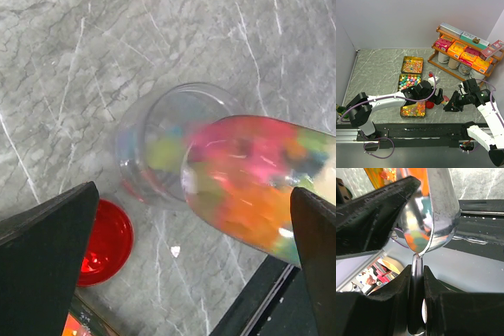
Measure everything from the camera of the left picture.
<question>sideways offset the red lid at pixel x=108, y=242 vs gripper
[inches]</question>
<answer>Left: 3in.</answer>
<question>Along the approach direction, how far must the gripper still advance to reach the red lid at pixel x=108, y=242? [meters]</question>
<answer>About 0.03m.</answer>
